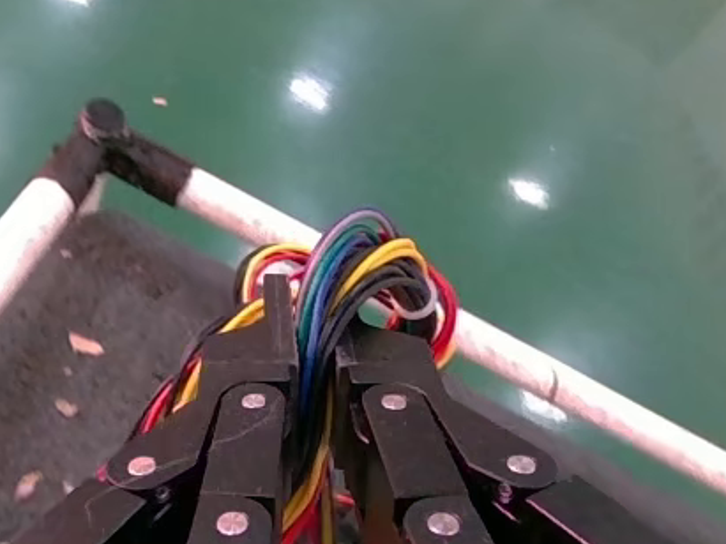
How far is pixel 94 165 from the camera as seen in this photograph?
442 millimetres

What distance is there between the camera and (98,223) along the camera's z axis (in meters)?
0.48

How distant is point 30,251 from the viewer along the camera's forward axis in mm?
383

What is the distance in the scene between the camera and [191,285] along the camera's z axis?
0.49m

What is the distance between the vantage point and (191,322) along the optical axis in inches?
18.82

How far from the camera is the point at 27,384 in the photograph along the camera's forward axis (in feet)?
1.31

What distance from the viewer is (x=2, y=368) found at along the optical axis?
0.40 m

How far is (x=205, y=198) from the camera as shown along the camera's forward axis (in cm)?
46.6

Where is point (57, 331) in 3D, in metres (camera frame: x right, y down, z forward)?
(-0.177, 0.034, 0.426)

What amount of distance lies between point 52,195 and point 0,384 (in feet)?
0.35

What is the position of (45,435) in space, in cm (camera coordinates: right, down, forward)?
(-16.9, 8.7, 38.8)

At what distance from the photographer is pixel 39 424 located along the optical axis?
0.39m

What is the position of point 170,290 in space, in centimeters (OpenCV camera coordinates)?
(-12.4, 1.2, 48.4)
